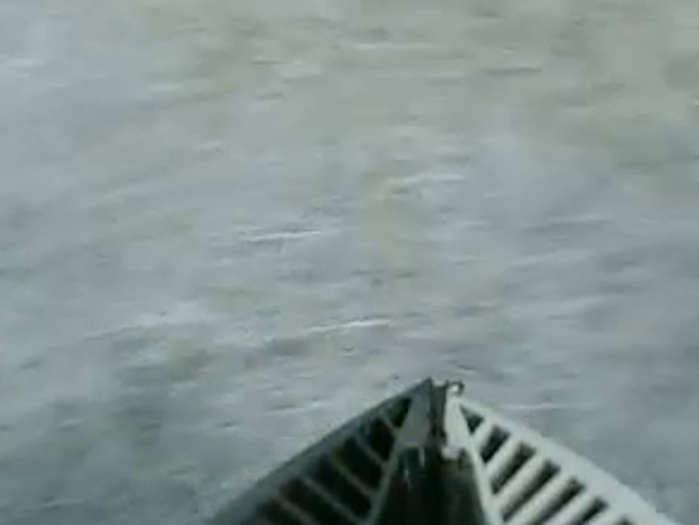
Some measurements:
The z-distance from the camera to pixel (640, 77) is 25.7 cm.
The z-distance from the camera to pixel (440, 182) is 24.2 cm.
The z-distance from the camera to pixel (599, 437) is 20.1 cm.
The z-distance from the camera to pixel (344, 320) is 22.2 cm.
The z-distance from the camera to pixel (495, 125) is 25.1 cm.
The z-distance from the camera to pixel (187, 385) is 21.6 cm.
